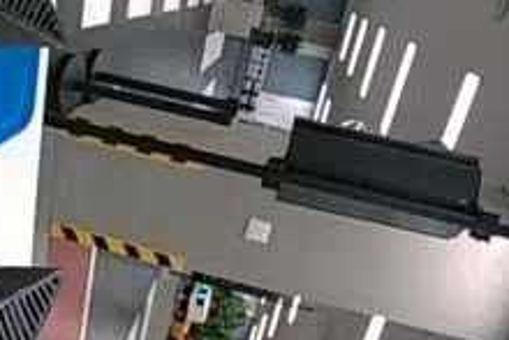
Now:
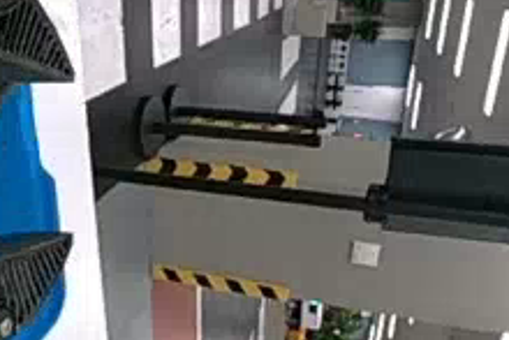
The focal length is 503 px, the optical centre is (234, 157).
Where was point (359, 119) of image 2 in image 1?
[270, 126]
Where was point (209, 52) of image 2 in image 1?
[136, 27]
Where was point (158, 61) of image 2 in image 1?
[86, 22]
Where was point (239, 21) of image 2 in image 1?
[169, 5]
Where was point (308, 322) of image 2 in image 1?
[194, 315]
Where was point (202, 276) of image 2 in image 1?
[100, 238]
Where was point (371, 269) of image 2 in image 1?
[261, 245]
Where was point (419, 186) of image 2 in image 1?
[312, 161]
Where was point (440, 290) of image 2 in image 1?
[319, 270]
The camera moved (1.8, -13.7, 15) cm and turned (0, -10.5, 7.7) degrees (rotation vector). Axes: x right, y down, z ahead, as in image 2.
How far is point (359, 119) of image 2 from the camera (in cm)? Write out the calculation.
In image 1: (270, 126)
Lens distortion: small
With the camera's turn undone = (270, 126) rotated by (0, 10.5, -7.7) degrees = (360, 114)
Shift in y = 114 - 119 = -5 px, too small to triangulate
Estimated depth ≈ 1359.7 cm
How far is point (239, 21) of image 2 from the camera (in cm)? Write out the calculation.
In image 1: (169, 5)
Lens distortion: small
With the camera's turn undone = (169, 5) rotated by (0, 10.5, -7.7) degrees = (242, 10)
Shift in y = 10 - 21 = -11 px
Pixels from centre = 10 - 157 = -147 px
Depth = (focal length * move down - pixels from centre * move ahead) / shift = (503 * (-13.7) - (-147) * 15) / (-11) = (-6891.1 - (-2205)) / (-11) = -4686.1 / (-11) = 426.0 cm
